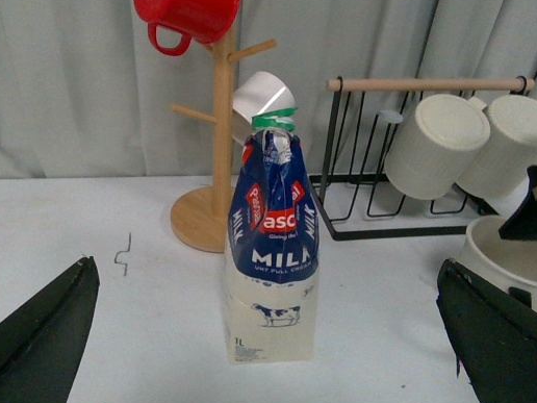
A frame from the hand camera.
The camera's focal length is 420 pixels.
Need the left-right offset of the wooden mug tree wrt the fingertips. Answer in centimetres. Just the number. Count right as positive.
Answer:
-3.9
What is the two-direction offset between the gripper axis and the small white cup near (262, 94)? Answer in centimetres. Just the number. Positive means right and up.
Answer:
3.6, -8.6
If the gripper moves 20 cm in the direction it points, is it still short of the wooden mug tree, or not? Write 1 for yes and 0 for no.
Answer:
1
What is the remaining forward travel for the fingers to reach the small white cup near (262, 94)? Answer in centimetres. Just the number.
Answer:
36.9
